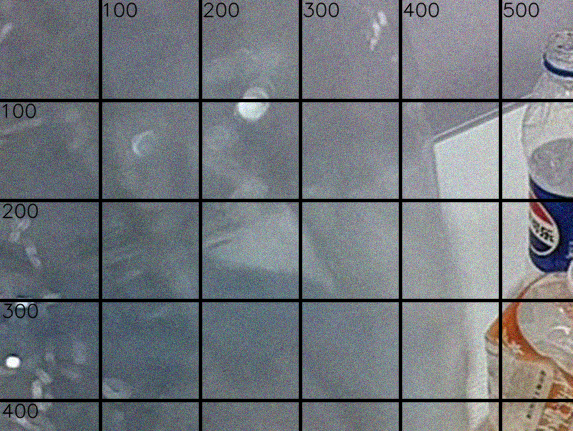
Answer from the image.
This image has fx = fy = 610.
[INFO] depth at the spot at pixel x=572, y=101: 34 cm
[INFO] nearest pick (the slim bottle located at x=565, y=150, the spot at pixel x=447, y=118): the slim bottle located at x=565, y=150
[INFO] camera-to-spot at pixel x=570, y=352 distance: 28 cm
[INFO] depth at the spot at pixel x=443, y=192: 58 cm
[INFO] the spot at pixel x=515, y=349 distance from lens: 30 cm
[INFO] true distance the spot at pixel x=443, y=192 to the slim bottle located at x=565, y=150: 23 cm
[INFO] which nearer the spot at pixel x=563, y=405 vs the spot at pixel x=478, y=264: the spot at pixel x=563, y=405
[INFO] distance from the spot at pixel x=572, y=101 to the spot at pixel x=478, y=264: 20 cm
